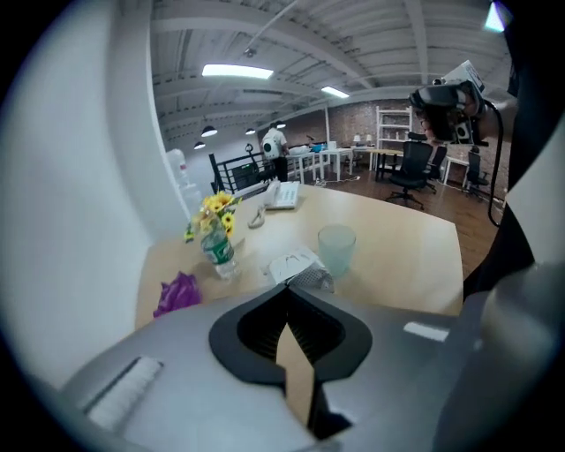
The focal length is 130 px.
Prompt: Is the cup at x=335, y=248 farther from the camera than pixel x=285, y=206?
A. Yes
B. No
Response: B

